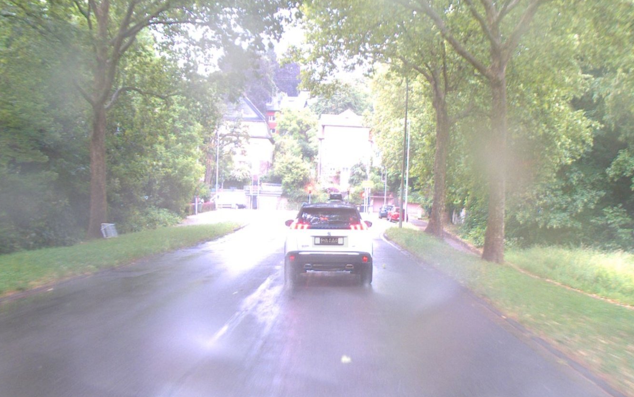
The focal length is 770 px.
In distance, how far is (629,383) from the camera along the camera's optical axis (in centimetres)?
639

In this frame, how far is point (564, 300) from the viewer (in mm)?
11449

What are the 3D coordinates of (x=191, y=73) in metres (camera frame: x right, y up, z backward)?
(-5.88, 5.54, -36.64)

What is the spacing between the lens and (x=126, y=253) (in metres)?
20.3

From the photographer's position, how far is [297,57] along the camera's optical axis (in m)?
39.9

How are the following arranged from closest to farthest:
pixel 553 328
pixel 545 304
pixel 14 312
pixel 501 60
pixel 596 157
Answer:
pixel 553 328
pixel 545 304
pixel 14 312
pixel 501 60
pixel 596 157

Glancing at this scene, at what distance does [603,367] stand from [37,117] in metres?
32.6

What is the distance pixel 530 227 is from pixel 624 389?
46.4 metres

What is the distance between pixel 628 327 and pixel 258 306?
5.36 meters

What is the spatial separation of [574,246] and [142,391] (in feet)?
140

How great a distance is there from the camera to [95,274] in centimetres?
1646

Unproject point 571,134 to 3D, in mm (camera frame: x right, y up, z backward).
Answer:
(12318, 2951, -36611)

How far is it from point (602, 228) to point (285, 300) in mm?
39065

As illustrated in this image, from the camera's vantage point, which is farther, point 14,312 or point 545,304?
point 14,312

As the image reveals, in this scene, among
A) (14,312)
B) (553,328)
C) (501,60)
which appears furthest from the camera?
(501,60)

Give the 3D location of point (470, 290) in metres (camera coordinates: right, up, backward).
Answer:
(2.89, -1.64, -14.34)

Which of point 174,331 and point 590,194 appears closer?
point 174,331

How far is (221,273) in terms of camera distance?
47.3ft

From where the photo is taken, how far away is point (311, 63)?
39.0 metres

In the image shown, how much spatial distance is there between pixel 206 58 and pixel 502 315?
25.4 m

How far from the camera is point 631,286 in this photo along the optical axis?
27.1 m

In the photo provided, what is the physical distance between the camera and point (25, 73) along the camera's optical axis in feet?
107
